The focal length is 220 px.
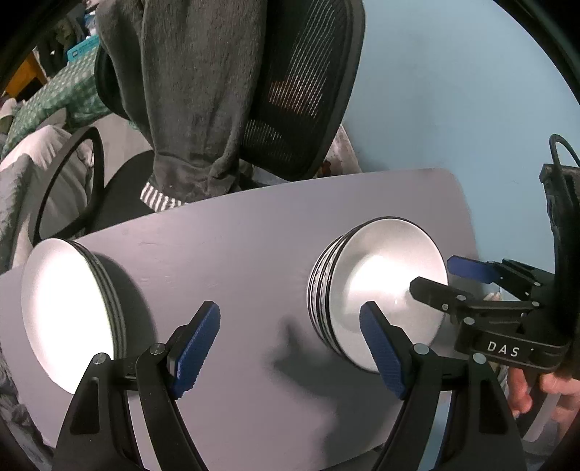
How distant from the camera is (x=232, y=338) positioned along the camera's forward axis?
20.1 centimetres

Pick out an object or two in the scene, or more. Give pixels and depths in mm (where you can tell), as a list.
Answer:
- light blue wall [453,91]
- black mesh office chair [301,91]
- grey table [246,246]: 217 mm
- grey garment [188,91]: 245 mm

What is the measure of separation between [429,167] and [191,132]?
443 millimetres

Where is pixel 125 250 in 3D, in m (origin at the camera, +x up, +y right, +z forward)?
(-0.007, -0.177, 0.192)

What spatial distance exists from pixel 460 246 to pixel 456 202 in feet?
0.243

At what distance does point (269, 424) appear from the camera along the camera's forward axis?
19.1cm

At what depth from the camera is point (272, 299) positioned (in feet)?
0.702

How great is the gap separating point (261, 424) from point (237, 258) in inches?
7.58

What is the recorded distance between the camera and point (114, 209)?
0.387 m

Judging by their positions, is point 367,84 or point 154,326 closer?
point 154,326

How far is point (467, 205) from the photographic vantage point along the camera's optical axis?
0.288m

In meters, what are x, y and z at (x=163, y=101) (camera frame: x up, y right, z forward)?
(0.232, -0.205, 0.264)

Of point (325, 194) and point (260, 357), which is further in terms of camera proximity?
point (325, 194)

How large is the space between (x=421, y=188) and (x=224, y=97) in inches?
12.11

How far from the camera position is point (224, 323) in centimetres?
20.2

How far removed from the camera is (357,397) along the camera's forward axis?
8.34 inches

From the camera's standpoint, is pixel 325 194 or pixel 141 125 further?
pixel 141 125

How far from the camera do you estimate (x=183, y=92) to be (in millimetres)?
247
